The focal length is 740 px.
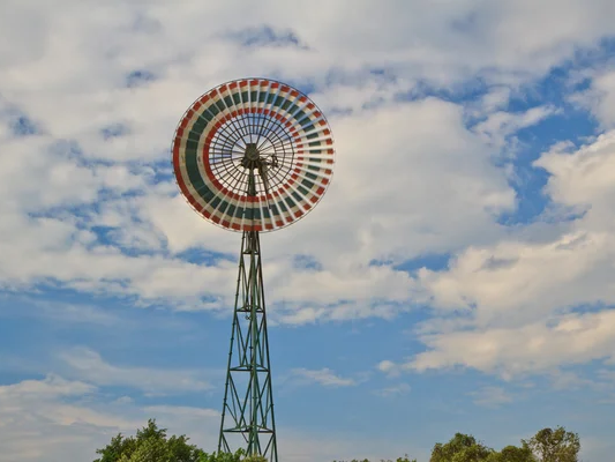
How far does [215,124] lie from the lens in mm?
53711

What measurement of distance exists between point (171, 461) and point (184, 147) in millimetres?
22770

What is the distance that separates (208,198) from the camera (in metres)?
54.1

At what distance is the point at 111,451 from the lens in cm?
5845

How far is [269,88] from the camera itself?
5349 cm

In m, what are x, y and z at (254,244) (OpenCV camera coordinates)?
(-3.95, 0.99, 55.10)

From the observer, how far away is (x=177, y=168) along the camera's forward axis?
53036 mm

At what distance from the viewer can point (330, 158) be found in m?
55.3

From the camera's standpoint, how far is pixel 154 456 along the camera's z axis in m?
53.8

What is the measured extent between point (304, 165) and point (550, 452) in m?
43.3

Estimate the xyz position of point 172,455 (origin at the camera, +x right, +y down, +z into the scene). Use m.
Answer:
(-9.80, 16.29, 53.76)

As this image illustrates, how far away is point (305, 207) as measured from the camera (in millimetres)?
55416

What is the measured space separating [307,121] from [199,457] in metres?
25.8

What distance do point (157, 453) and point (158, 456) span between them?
0.30m

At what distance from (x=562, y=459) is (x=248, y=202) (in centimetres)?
4467

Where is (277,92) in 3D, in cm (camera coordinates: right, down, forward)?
(-218, -1002, 5367)

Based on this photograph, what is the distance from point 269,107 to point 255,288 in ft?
43.3

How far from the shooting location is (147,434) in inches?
2306
